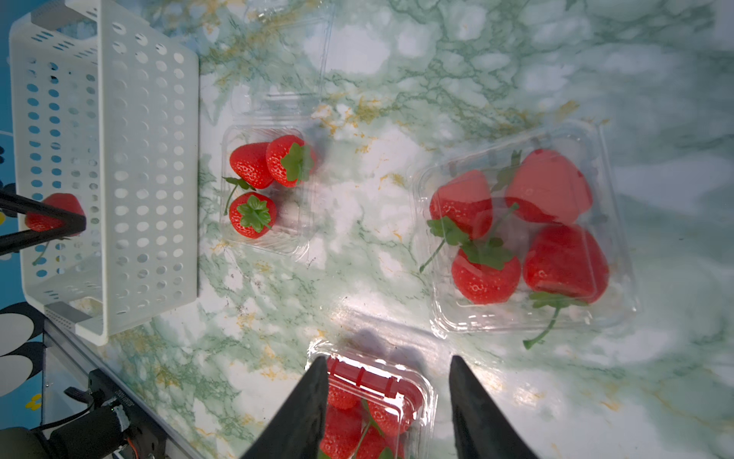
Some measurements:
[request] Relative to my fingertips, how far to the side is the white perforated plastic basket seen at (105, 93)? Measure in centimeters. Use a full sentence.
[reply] The TCP must translate sideways to align with the white perforated plastic basket seen at (105, 93), by 22.6 cm to the left.
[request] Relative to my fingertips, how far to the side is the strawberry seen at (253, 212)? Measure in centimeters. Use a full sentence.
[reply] The TCP must translate sideways to align with the strawberry seen at (253, 212), by 11.5 cm to the left.
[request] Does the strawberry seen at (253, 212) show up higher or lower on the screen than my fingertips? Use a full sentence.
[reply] In the image, the strawberry seen at (253, 212) appears higher than the fingertips.
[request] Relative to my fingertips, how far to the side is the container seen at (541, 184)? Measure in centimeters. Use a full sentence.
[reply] The TCP must translate sideways to align with the container seen at (541, 184), by 8.4 cm to the right.
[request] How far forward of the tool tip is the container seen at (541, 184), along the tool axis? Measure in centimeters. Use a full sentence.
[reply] The axial distance from the jaws to the container seen at (541, 184) is 6.9 cm.
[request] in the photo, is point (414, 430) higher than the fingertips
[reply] No.
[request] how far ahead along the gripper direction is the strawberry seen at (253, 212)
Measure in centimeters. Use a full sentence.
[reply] Along where the gripper points, the separation between its tips and the strawberry seen at (253, 212) is 14.4 cm.
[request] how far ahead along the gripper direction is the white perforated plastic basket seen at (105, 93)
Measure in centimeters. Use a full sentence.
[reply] Ignoring sideways offset, the white perforated plastic basket seen at (105, 93) is ahead of the fingertips along the gripper's axis by 16.5 cm.
